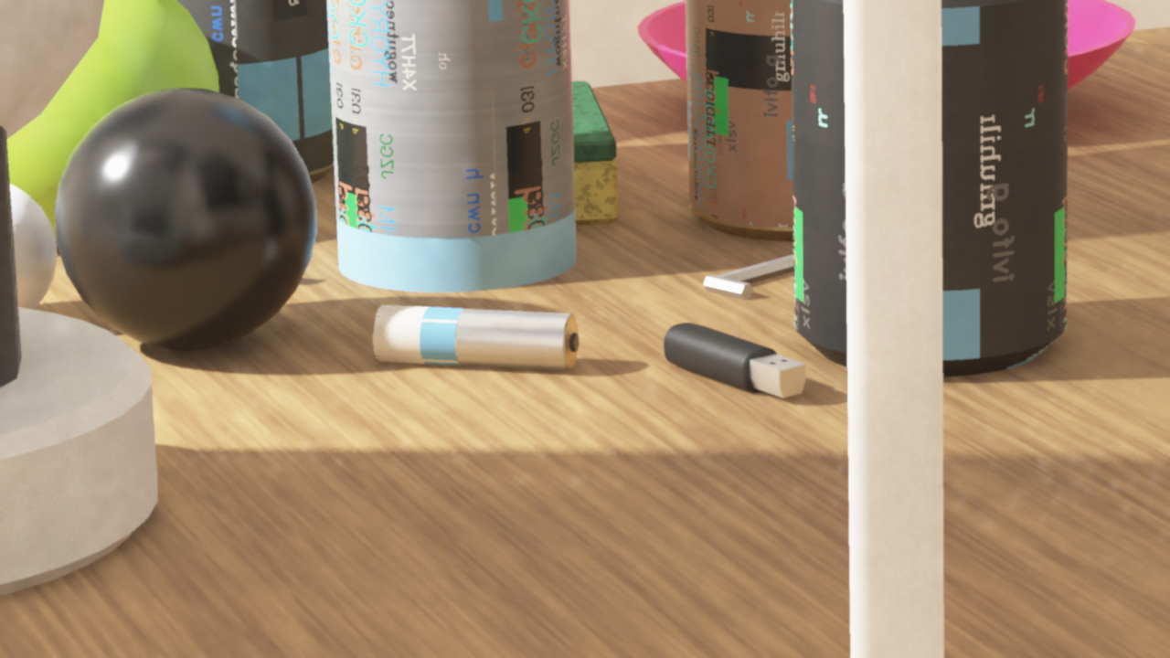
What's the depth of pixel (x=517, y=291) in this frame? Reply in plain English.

Roughly 1.091 m.

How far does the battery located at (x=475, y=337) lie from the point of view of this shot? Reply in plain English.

I'd estimate 1.012 m.

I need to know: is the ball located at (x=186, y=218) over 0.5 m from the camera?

Yes.

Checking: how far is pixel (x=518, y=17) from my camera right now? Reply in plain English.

Somewhere near 1.078 m.

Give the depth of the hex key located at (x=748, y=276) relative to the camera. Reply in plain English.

It's 1.089 m away.

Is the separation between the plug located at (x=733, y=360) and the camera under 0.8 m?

No.

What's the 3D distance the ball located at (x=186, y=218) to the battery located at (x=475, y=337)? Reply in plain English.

Estimated: 0.077 m.

